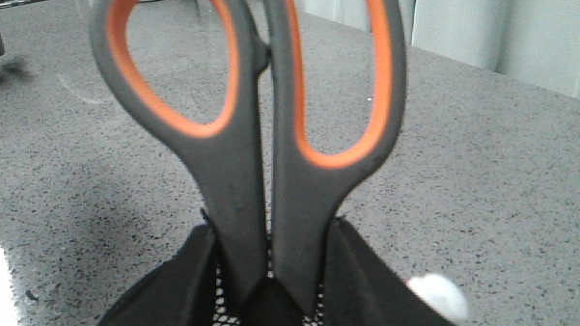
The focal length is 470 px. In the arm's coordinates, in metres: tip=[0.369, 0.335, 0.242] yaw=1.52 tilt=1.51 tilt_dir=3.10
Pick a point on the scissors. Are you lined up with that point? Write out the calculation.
Scissors: pixel (289, 298)
Going straight down, the gripper lands at: (277, 258)
Offset right in the image ≈ 0.003 m
Offset up in the image ≈ -0.015 m
Image right, in the arm's axes = (cos(yaw), sin(yaw)) = (cos(1.52), sin(1.52)) = (0.051, 0.999)
Image up, in the arm's axes = (-sin(yaw), cos(yaw)) = (-0.999, 0.051)
Move = offset right · image right + offset up · image up = 0.003 · (0.051, 0.999) + (-0.015) · (-0.999, 0.051) = (0.015, 0.002) m
Goal = tip + move = (0.369, 0.335) + (0.015, 0.002) = (0.384, 0.337) m
Distance to move = √(0.015² + 0.002²) = 0.015 m
Lined up (within 0.02 m)? 0.015 < 0.02, so yes
